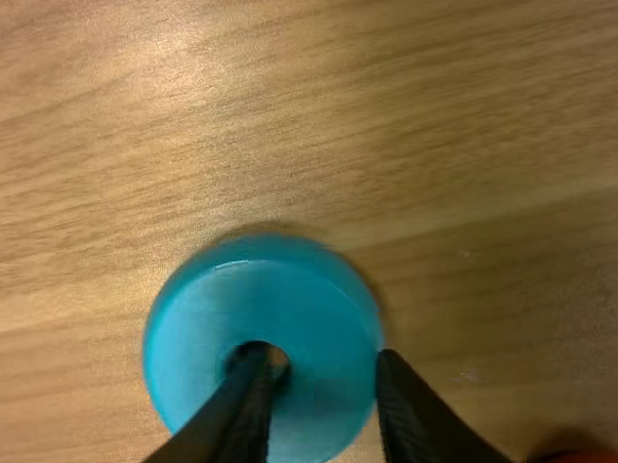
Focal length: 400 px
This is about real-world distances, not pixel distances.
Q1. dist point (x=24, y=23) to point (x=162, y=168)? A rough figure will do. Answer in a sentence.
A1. The actual distance between point (x=24, y=23) and point (x=162, y=168) is close to 50 millimetres.

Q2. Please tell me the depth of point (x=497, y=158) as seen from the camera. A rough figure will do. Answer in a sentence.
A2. Measured from the camera, point (x=497, y=158) is 102 millimetres away.

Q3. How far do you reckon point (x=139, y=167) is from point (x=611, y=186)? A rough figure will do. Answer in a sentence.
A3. Point (x=139, y=167) and point (x=611, y=186) sit about 124 millimetres from each other.

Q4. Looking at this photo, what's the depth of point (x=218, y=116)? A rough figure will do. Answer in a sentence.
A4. Point (x=218, y=116) appears at a camera distance of 104 millimetres.

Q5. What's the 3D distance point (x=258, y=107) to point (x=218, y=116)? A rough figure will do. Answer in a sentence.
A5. A string stretched from point (x=258, y=107) to point (x=218, y=116) would measure 11 millimetres.

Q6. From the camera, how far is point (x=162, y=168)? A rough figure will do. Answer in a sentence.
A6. In this image, the depth of point (x=162, y=168) is roughly 107 millimetres.

